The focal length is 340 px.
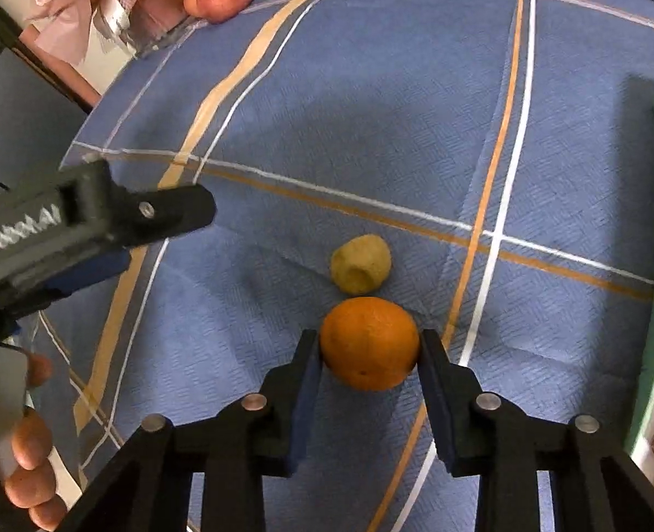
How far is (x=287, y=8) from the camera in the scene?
27.4 centimetres

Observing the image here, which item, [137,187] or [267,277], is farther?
[137,187]

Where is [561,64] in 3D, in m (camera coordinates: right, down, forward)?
(0.138, -0.122, 0.138)

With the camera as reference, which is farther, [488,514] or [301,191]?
[301,191]

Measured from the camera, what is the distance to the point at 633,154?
11.0 cm

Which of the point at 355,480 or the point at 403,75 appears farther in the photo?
the point at 403,75

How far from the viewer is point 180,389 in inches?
6.85

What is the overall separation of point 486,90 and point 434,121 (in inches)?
1.50

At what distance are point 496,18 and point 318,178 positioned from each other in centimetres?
17.6

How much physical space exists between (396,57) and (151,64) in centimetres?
40.5

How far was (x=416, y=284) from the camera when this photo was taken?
14.0cm

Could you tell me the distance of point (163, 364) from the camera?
0.605 ft

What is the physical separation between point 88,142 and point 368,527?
1.808 ft

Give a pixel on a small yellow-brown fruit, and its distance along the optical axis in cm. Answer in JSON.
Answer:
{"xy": [361, 264], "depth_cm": 13.4}

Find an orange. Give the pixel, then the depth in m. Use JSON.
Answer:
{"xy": [369, 343], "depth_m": 0.107}

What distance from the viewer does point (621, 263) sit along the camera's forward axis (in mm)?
103

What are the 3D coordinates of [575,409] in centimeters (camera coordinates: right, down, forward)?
(9.6, 5.9, 9.7)

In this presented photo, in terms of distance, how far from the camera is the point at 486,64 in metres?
0.160

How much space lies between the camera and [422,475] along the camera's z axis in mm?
114
